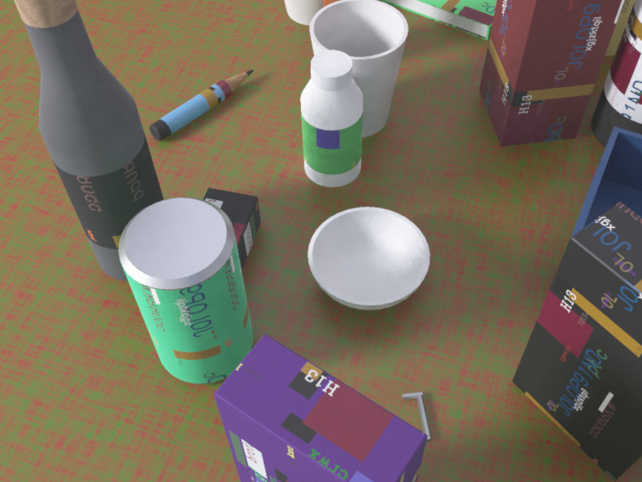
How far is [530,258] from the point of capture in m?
0.554

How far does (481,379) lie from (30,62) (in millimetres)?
511

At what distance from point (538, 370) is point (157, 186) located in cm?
27.8

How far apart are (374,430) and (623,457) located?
205mm

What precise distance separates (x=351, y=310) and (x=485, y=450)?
132 mm

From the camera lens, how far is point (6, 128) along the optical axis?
65.1cm

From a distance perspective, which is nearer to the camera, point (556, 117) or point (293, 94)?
point (556, 117)

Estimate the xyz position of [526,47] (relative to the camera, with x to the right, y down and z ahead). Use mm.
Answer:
(151, -142, 542)

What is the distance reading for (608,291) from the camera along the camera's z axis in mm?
365

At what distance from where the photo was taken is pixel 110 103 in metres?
0.435

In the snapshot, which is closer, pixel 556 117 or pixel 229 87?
pixel 556 117

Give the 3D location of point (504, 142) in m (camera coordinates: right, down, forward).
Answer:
(0.153, -0.083, 0.620)

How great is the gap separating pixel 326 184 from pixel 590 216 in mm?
208

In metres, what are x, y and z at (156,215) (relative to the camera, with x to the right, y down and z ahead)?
(-0.095, -0.015, 0.428)

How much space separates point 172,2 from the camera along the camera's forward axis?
2.485 feet

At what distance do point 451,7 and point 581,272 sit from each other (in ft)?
1.374

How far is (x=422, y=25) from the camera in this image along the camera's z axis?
726mm

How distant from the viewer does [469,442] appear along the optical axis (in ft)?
1.537

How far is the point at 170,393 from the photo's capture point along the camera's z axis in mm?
493

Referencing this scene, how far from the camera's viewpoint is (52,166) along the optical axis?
0.621 meters
